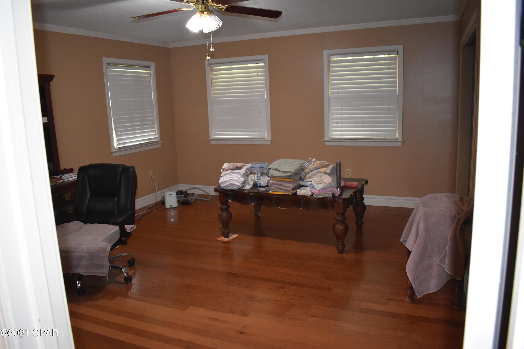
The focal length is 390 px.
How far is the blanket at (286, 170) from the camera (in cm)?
403.7
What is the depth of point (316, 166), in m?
3.867
